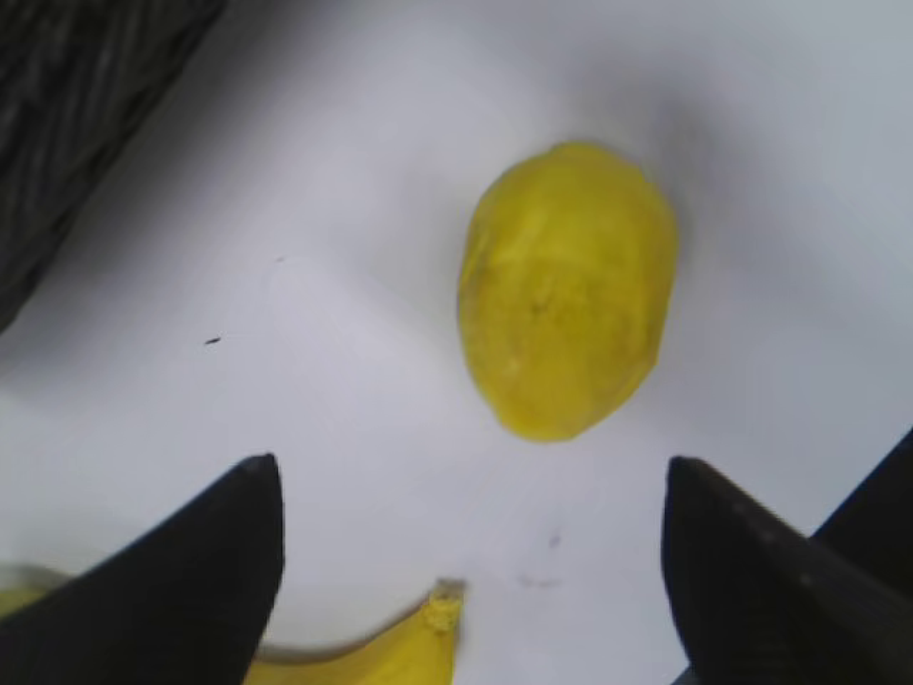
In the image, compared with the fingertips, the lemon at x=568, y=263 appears higher.
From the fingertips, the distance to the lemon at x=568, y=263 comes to 0.060 m.
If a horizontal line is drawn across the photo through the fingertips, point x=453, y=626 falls below it.
